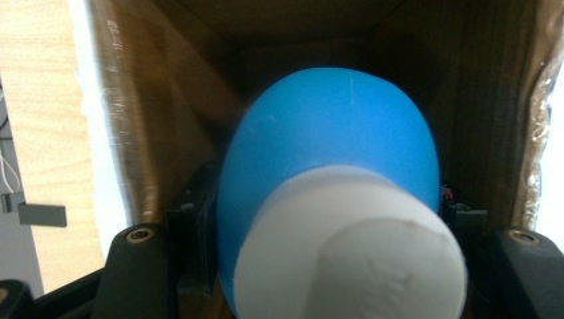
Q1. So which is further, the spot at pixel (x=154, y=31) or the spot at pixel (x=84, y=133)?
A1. The spot at pixel (x=84, y=133)

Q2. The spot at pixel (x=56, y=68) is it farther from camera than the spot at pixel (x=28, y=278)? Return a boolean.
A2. False

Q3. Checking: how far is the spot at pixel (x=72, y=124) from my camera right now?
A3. 0.26 m

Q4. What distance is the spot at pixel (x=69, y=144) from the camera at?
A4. 0.26 m

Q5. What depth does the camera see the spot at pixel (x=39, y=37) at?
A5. 0.24 m

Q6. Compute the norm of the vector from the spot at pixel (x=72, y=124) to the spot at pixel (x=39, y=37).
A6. 0.07 m

